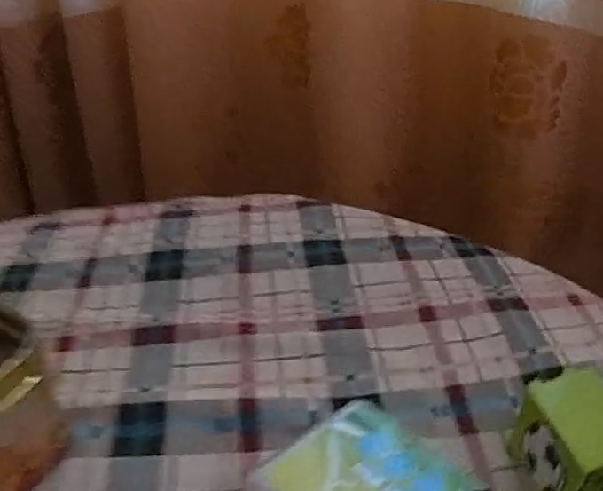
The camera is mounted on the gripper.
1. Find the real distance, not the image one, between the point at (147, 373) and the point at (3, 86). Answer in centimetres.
Around 42.3 cm.
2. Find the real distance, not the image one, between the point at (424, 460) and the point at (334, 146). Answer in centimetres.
Around 31.3 cm.
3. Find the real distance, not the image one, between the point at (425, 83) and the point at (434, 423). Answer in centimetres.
Around 31.5 cm.
